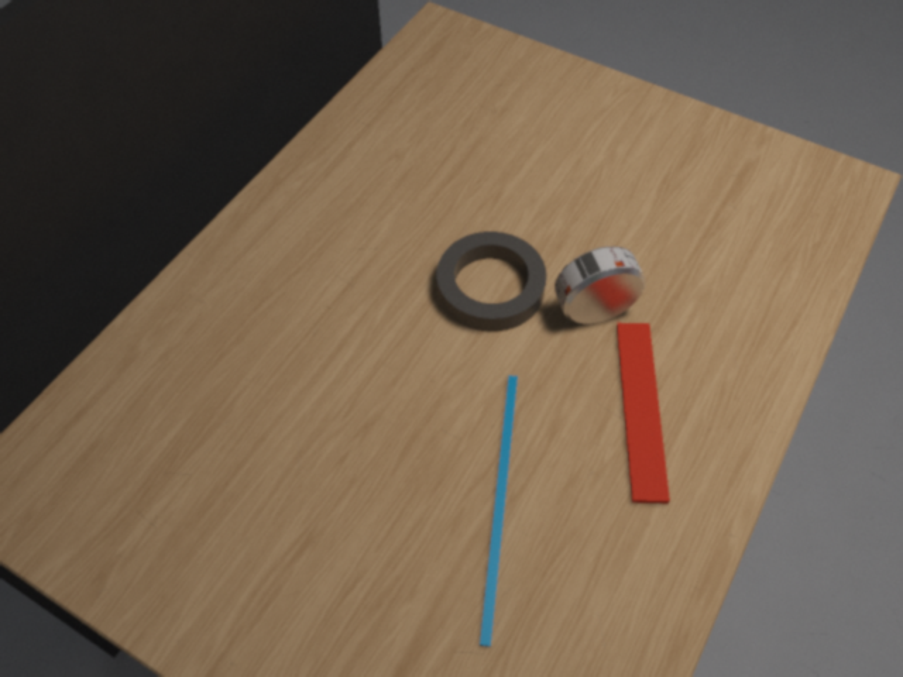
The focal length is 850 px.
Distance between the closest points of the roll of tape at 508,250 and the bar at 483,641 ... 54 mm
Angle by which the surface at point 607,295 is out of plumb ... 0 degrees
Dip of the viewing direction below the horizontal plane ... 57 degrees
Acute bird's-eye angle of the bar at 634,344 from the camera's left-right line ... 88 degrees
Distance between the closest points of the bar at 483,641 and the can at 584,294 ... 77 mm
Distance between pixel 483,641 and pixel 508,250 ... 395 mm
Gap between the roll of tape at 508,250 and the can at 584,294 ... 13 mm
